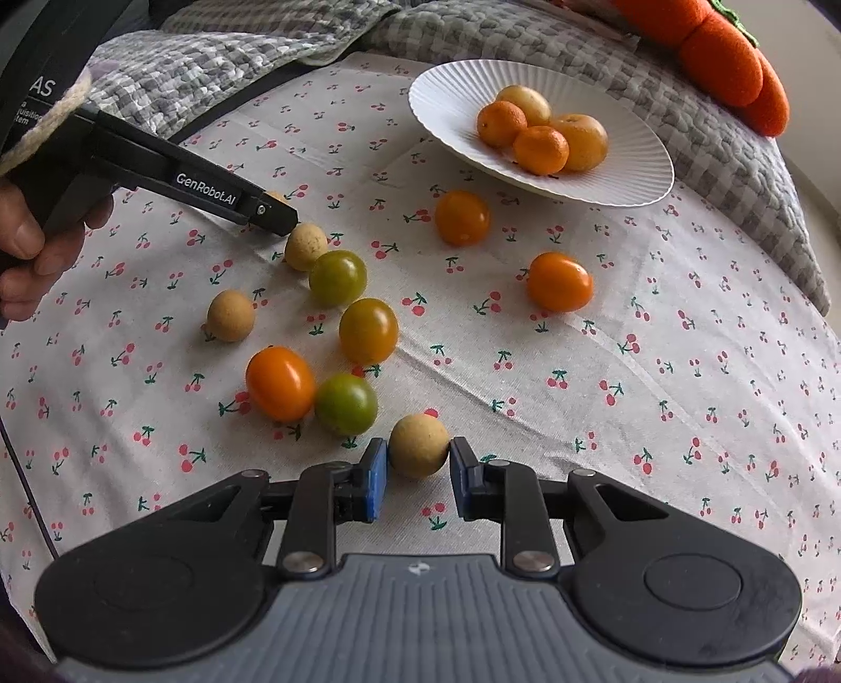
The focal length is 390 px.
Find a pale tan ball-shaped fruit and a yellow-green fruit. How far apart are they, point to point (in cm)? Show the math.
Pale tan ball-shaped fruit: at (308, 240), depth ~ 20.1 cm
Yellow-green fruit: at (419, 442), depth ~ 13.8 cm
Gap across the image ~ 11.2 cm
Depth gap = 20.1 - 13.8 = 6.3 cm
Distance = sqrt(gap across the image**2 + depth gap**2) = sqrt(11.2**2 + 6.3**2) = 12.9 cm
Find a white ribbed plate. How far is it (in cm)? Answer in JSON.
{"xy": [448, 95], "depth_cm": 26.3}
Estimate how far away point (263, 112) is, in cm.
29.4
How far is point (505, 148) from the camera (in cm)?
24.9
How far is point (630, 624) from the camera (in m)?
0.038
